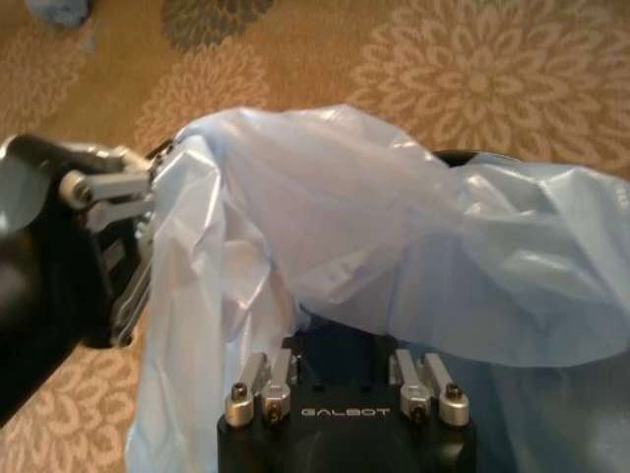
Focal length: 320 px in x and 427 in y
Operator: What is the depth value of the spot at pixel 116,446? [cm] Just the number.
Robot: 49.0
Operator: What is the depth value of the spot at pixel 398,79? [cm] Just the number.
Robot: 58.3
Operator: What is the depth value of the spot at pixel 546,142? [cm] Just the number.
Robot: 47.8
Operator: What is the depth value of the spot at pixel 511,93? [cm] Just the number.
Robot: 51.8
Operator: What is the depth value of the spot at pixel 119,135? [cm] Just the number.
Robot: 72.9
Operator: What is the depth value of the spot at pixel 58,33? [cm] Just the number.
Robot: 94.2
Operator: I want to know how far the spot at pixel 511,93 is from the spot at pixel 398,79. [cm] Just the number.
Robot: 18.6
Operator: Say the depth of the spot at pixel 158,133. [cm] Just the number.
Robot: 69.9
